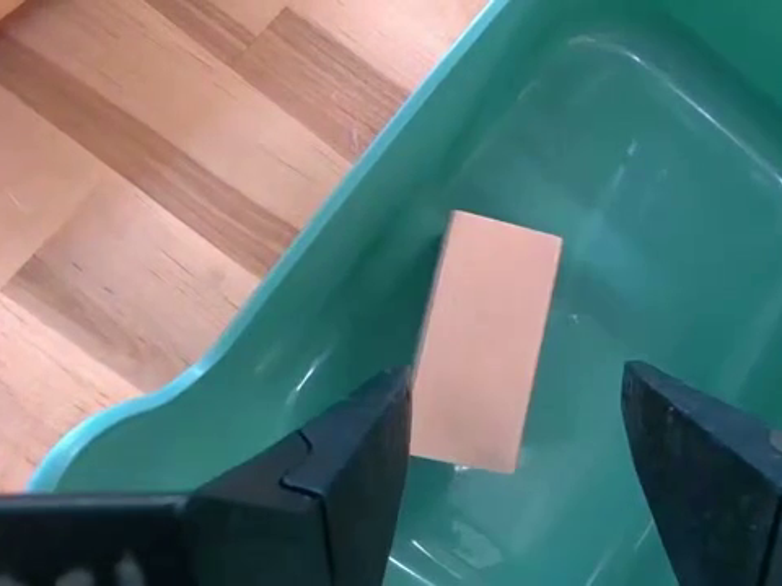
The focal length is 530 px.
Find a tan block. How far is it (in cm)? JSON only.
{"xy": [484, 341], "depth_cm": 13.1}
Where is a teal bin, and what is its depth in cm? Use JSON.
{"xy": [724, 212], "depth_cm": 17.4}
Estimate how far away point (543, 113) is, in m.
0.166
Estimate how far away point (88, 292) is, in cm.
14.6
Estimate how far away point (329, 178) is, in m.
0.159
